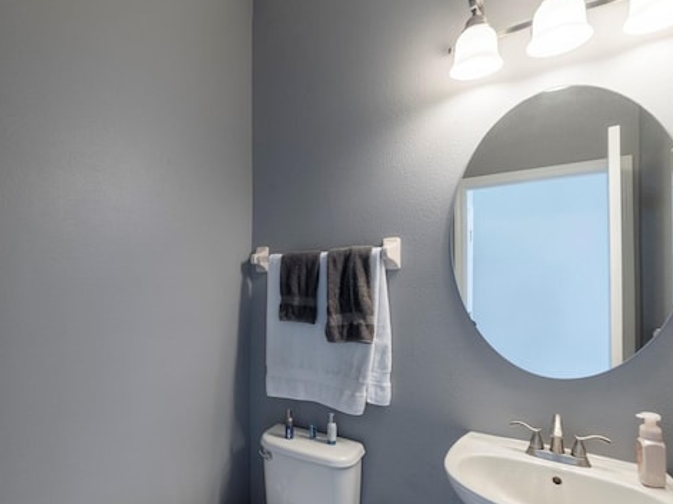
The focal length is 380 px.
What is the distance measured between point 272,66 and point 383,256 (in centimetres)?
105

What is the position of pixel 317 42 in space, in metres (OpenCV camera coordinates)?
(-0.09, -0.88, 1.67)

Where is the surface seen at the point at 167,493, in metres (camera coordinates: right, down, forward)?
(-0.62, 0.89, 1.27)

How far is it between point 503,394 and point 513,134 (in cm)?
82

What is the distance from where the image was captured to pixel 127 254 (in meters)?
1.20

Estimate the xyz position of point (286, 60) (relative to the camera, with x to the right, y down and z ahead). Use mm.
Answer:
(-239, -852, 1747)

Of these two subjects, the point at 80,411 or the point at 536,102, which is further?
the point at 536,102

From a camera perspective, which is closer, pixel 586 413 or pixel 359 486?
pixel 586 413

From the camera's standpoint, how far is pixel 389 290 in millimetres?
1450

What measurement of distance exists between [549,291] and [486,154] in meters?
0.48

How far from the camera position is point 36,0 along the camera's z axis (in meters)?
1.00

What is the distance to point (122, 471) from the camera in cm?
112

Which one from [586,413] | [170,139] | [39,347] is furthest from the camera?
[170,139]

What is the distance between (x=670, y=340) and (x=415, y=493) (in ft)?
2.97

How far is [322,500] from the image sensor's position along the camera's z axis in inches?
53.3

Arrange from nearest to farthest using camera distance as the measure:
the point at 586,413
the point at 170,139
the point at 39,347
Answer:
the point at 39,347 → the point at 586,413 → the point at 170,139

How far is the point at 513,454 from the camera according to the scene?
1147 millimetres

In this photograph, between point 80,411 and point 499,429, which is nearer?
point 80,411

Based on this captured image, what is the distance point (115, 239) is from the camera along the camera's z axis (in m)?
1.16

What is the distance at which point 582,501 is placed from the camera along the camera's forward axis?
1.07 meters

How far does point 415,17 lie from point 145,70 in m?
0.99

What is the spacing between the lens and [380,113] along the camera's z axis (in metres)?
1.52

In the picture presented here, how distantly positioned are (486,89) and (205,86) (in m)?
1.06
